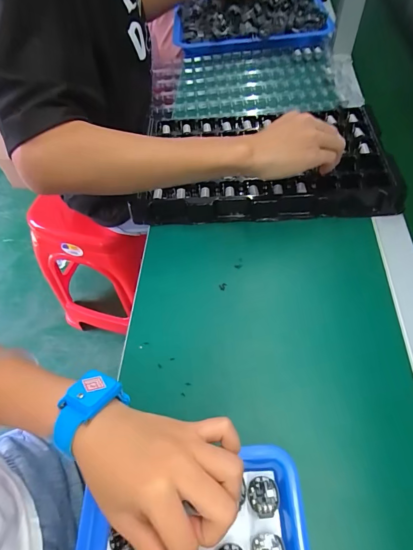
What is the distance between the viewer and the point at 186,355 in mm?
379

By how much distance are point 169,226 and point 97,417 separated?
284 millimetres

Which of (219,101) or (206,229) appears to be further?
(219,101)

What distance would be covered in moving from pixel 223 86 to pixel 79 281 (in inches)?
32.89

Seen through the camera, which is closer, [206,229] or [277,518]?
[277,518]

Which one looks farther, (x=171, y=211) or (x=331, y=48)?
(x=331, y=48)

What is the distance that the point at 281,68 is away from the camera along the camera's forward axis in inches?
25.82

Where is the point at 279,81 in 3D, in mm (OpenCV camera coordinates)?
(134, -354, 633)

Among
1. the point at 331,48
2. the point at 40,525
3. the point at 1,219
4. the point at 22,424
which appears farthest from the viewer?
the point at 1,219

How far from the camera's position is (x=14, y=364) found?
291 mm

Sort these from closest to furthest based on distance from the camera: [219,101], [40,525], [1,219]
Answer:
1. [40,525]
2. [219,101]
3. [1,219]

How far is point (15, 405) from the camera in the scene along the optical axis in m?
0.275

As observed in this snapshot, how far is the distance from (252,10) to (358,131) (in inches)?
14.91

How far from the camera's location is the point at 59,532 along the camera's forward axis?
35.4cm

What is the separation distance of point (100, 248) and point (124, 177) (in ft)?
1.503

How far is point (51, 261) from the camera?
0.908 meters

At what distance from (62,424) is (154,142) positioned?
0.283 metres

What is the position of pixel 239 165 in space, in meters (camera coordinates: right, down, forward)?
(0.037, -0.122, 0.387)

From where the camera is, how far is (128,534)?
221 millimetres

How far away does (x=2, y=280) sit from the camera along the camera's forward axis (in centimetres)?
124.7

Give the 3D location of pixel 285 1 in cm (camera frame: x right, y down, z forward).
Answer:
(15.8, -54.9, 69.3)

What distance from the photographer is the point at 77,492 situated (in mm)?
403

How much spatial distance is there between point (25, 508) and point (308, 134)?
493 mm
